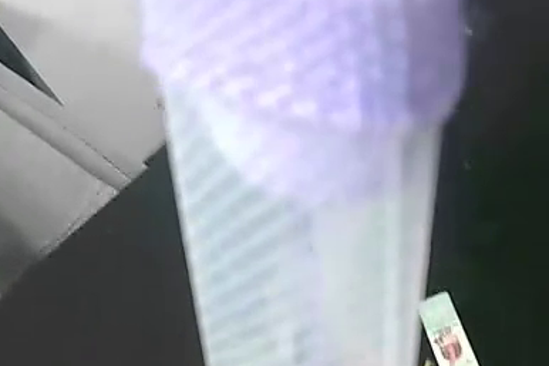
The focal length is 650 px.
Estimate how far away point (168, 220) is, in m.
0.47
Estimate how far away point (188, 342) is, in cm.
38.0
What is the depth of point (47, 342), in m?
0.43
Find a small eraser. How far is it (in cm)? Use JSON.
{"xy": [455, 355], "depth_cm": 30.0}
